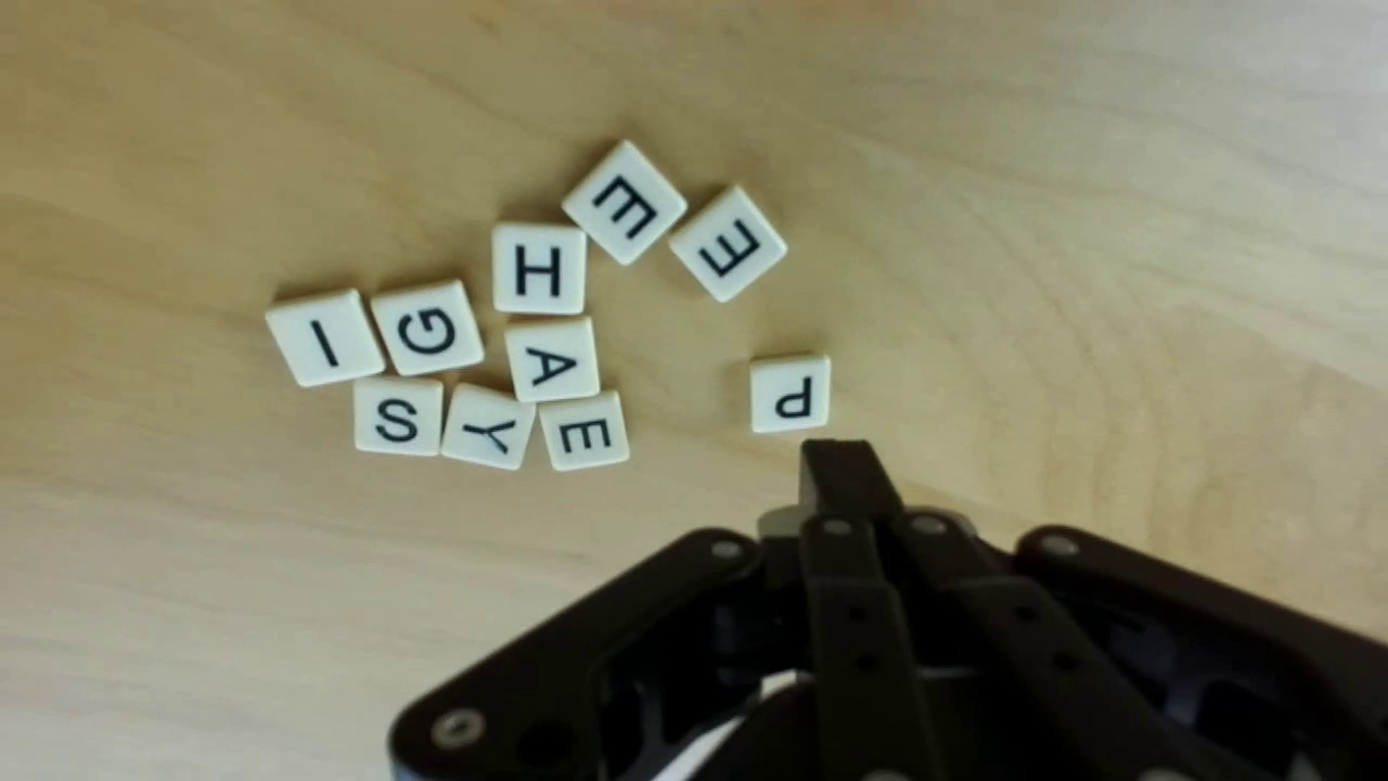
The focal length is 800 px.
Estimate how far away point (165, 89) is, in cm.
14.3
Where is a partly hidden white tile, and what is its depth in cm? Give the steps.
Position in the image: (489, 426)
Opposite edges: (447, 418), (530, 437)
Size in pixels = sqrt((530 - 447)**2 + (437 - 418)**2) = 85 px
Physical size ~ 1.9 cm
Depth = focal length * physical size / size in pixels = 800 * 1.9 / 85 = 17.9 cm
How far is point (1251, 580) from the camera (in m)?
0.26
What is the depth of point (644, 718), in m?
0.10
